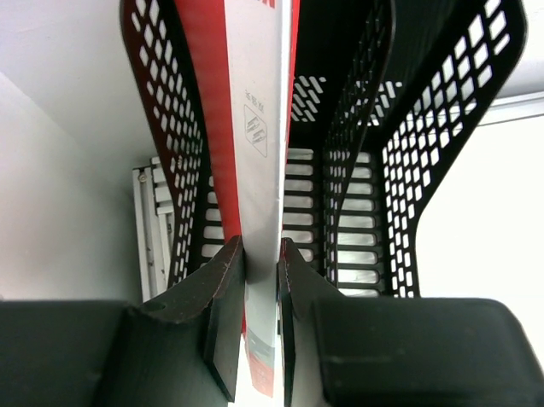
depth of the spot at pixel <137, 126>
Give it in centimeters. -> Approximately 42.6 cm.
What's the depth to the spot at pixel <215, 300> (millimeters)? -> The depth is 79 mm.
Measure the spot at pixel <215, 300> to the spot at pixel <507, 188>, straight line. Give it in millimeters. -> Close to 506 mm.
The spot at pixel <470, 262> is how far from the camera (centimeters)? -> Approximately 41.8 cm.
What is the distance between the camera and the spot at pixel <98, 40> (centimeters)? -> Roughly 30.5 cm.
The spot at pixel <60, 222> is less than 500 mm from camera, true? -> yes
